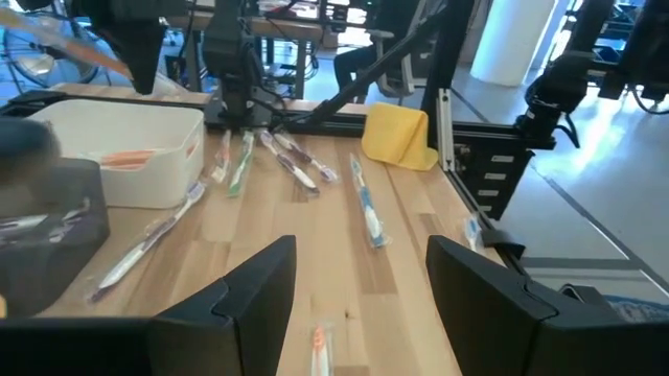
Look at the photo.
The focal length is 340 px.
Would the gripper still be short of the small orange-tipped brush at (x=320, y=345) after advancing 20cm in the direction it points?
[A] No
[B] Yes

[A]

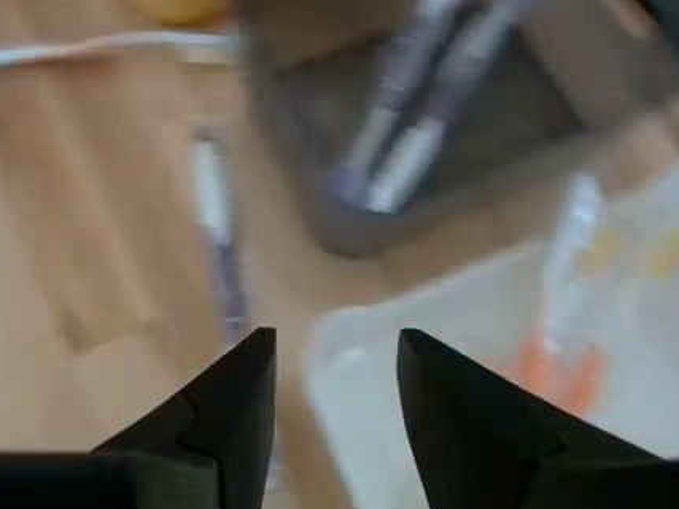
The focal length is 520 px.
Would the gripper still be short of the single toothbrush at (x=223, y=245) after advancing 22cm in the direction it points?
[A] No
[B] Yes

[A]

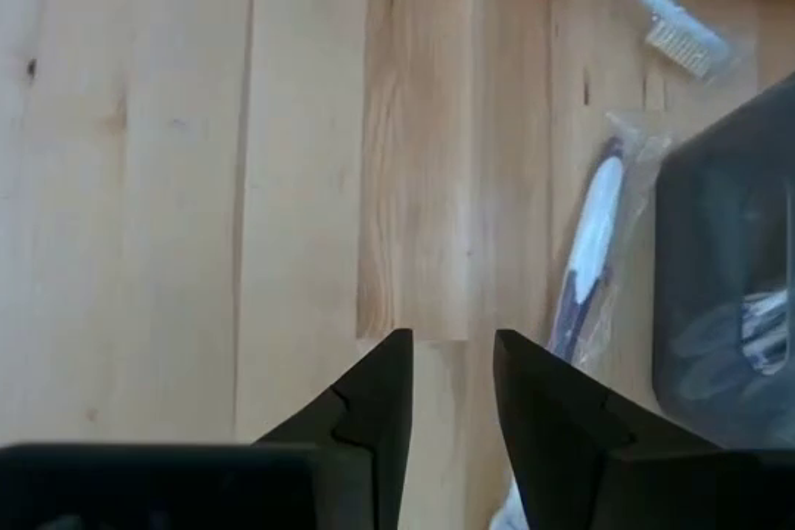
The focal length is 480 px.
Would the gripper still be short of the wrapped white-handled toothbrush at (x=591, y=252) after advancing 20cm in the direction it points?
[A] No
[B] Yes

[A]

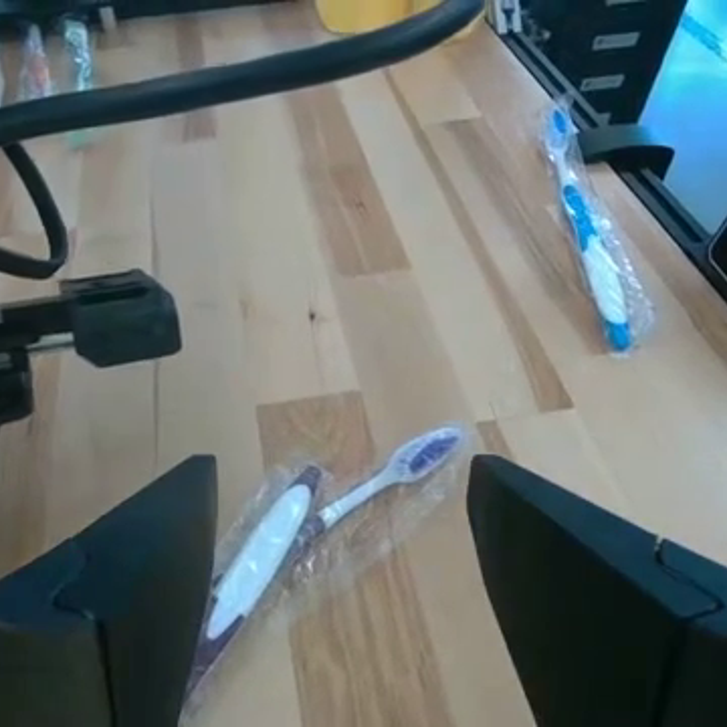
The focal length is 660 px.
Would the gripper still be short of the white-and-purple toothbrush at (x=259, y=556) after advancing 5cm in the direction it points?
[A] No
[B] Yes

[B]

